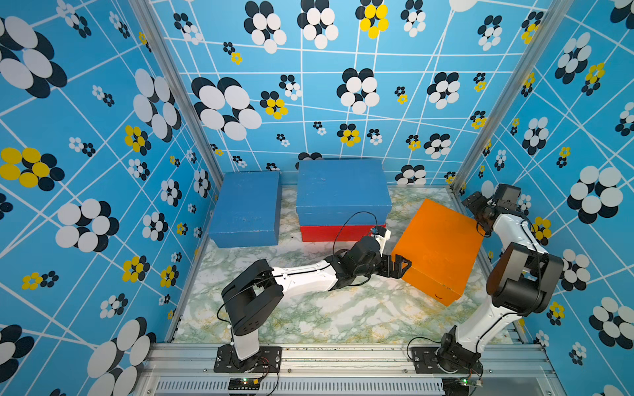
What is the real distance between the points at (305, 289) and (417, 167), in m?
0.89
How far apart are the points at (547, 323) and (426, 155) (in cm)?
73.7
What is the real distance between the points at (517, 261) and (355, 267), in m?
0.35
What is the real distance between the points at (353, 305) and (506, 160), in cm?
80.5
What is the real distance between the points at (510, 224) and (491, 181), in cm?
48.8
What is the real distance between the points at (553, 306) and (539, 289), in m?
0.39
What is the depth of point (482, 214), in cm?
80.3
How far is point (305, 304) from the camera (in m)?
0.86
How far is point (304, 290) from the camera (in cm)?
54.0
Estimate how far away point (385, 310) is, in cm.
85.2
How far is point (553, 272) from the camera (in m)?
0.48
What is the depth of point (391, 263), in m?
0.71
